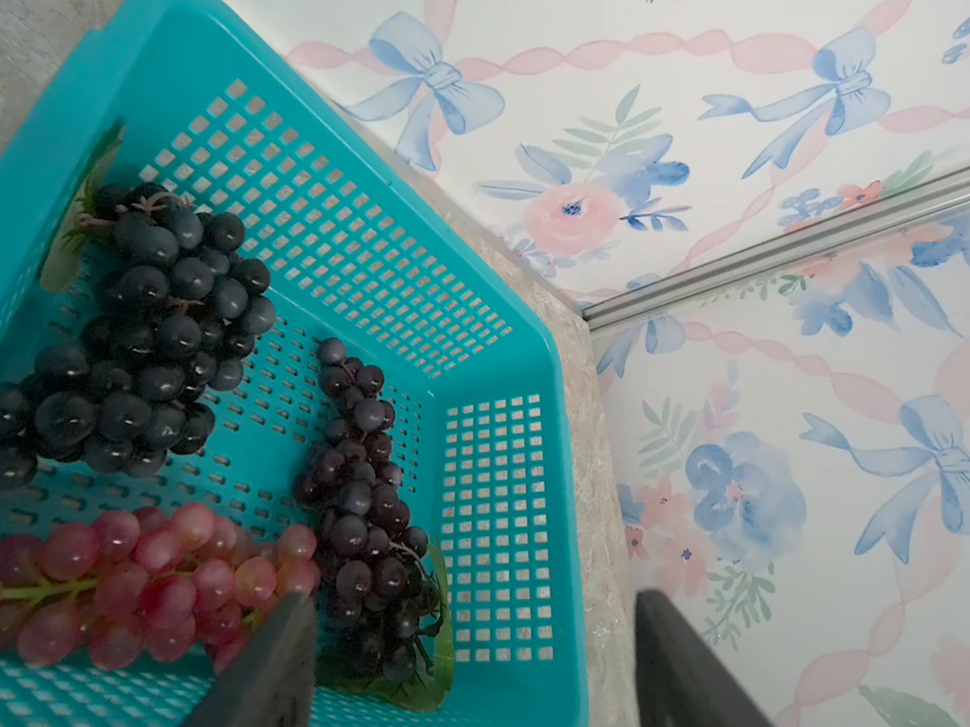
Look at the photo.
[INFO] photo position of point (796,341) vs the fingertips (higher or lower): higher
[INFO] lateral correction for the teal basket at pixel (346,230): left
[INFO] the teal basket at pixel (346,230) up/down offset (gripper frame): 0.034 metres down
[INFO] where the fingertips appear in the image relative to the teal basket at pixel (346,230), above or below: below
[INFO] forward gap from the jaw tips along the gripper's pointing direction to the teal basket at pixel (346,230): 0.253 metres
